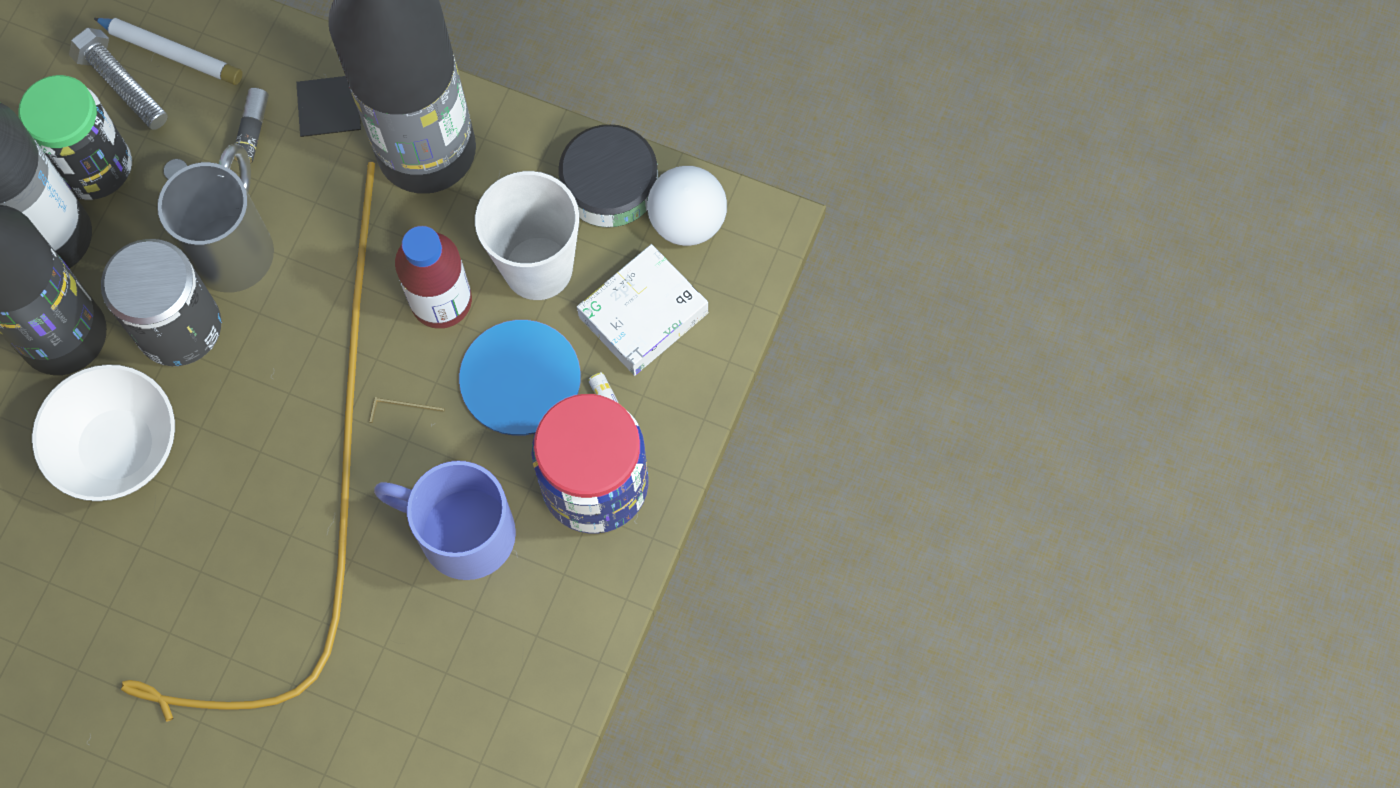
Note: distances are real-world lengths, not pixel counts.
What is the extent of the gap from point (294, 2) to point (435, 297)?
1029mm

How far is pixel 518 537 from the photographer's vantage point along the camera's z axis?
173.2 centimetres

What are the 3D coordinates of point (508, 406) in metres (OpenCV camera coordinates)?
(-0.160, 0.010, 1.764)

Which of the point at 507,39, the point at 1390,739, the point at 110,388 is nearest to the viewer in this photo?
the point at 110,388

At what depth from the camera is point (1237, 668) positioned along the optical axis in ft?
7.69

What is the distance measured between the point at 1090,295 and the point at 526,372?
0.94m

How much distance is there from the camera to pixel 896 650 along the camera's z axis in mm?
2354

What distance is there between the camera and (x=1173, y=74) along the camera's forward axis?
257.7 centimetres

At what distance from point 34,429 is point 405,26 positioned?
465mm

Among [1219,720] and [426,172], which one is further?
[1219,720]

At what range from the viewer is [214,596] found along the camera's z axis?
171.9 cm

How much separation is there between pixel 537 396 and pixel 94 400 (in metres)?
0.37

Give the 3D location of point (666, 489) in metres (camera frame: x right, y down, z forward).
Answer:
(-0.028, 0.079, 1.743)

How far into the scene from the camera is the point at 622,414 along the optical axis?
64.76 inches

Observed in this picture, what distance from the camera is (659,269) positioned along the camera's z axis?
5.826 feet

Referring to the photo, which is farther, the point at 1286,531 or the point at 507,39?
the point at 507,39

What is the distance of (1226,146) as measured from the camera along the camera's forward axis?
2.54m
